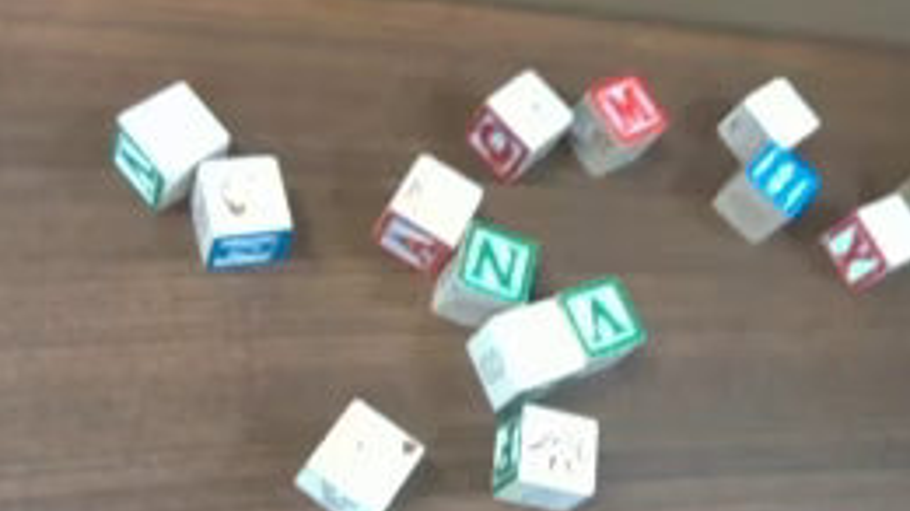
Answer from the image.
- Work out how far the pale wooden cube @ column 358, row 470 is from the camera's viewpoint. Report lengths in centimeters. Digits only.
= 38.8
- Planning a pinch grasp: is the pale wooden cube @ column 358, row 470 narrower than the 2 cm finger gap? (yes/no)
= no
- the blue-lettered cube @ column 239, row 208 broader than 8 cm
(yes/no)
= no
- How far is the blue-lettered cube @ column 239, row 208 from me, looking through this camera (centimeters)? Digits only.
= 41.4
